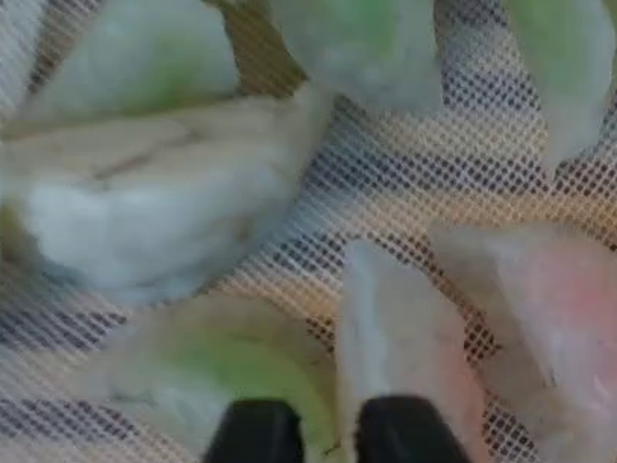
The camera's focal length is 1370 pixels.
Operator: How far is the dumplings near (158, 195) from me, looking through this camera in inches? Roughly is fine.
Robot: About 8 in
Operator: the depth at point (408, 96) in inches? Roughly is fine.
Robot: About 9 in
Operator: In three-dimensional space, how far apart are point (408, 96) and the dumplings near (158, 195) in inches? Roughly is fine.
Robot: About 2 in
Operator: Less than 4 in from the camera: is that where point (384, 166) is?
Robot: Nope
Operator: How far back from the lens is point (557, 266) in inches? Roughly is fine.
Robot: About 9 in
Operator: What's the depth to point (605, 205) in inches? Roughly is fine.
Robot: About 9 in
